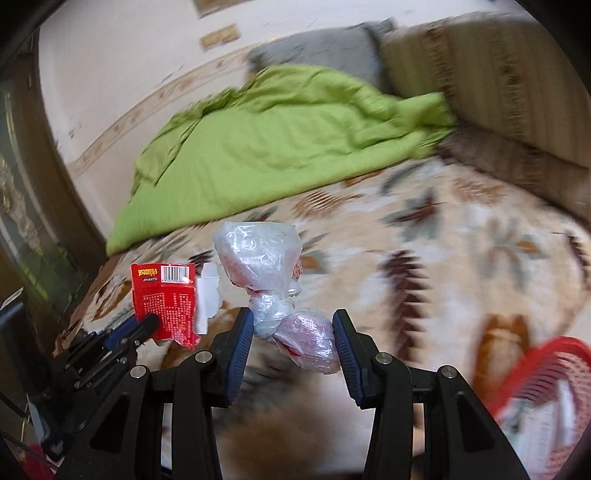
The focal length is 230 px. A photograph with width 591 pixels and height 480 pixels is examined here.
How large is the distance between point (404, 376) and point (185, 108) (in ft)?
3.018

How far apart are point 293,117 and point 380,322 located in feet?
2.193

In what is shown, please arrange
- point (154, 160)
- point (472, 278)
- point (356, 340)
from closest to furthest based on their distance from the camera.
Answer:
point (356, 340) → point (472, 278) → point (154, 160)

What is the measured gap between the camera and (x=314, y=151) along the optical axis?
2.014 feet

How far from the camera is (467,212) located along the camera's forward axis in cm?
30.7

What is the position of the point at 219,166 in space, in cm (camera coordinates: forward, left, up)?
(61.6, 21.6, 26.4)

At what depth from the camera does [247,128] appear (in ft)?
2.149

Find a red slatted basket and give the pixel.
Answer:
[536, 377]

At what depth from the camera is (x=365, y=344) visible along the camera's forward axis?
8.6 cm

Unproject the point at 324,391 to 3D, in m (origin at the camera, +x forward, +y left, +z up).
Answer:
(0.185, -0.031, -0.129)

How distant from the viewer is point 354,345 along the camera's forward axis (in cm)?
8.4

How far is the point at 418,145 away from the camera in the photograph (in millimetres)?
530

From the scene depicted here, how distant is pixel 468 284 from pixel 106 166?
4.704 ft

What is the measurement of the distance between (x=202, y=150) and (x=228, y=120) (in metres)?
0.164

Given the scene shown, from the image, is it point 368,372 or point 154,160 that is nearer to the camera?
point 368,372

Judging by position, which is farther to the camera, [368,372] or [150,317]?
[150,317]

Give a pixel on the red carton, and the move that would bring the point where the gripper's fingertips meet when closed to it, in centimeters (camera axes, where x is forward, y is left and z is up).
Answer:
[166,299], offset (6.5, 12.3, -0.7)

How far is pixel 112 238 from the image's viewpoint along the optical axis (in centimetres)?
64.9

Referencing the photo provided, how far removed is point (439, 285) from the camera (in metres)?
0.228
